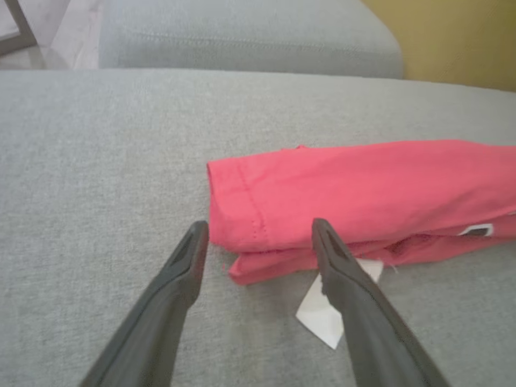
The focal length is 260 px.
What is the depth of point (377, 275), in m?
0.137
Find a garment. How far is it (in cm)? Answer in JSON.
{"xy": [422, 200], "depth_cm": 12.7}
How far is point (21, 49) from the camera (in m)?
0.819
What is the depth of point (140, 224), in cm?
14.9
